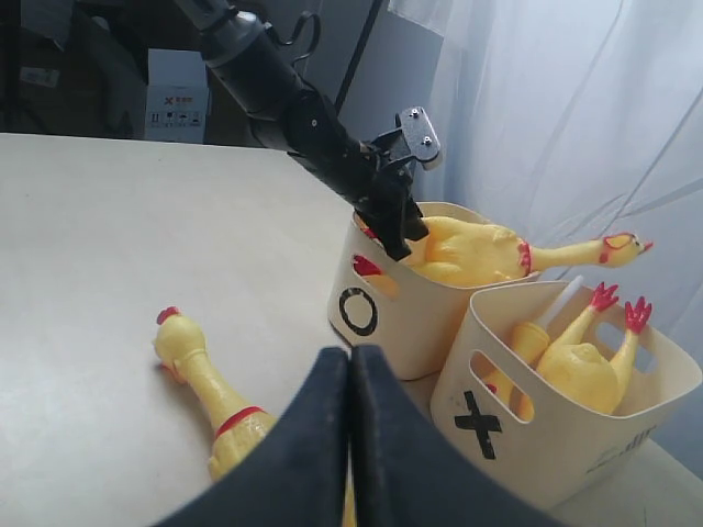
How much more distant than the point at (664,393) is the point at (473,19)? Something like 478 millimetres.
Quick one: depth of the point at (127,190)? 816 millimetres from the camera.
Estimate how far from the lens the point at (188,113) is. Estimated at 1765 millimetres.
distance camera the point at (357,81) Roughly 1457 millimetres from the viewpoint.
